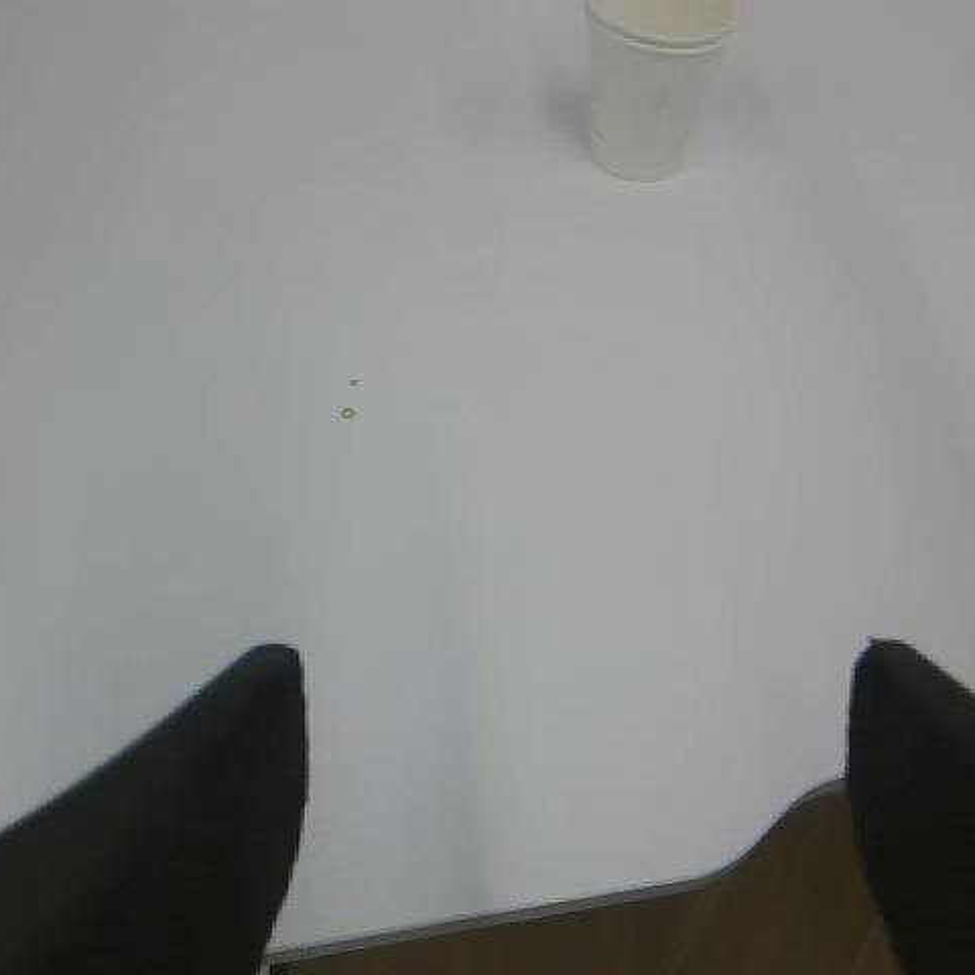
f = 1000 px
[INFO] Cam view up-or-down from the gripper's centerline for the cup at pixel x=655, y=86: Up
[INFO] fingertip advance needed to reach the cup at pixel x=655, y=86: 43.0 cm
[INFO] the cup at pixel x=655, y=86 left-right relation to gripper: Right
